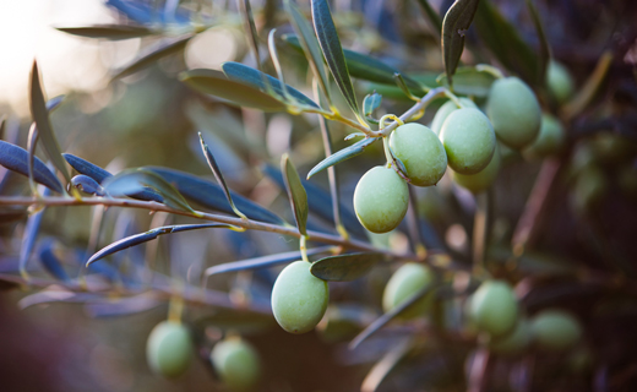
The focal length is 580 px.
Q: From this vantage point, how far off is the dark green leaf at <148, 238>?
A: Along the camera's viewing axis, the dark green leaf at <148, 238> is 17.4 centimeters out.
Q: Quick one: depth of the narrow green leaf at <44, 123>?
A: The depth of the narrow green leaf at <44, 123> is 18.5 centimeters.
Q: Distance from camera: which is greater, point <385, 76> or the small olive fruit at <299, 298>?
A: Seen from the camera, of point <385, 76> and the small olive fruit at <299, 298> the further one is point <385, 76>.
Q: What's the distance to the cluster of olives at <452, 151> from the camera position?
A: Relative to the camera, the cluster of olives at <452, 151> sits at a depth of 16.8 centimeters.
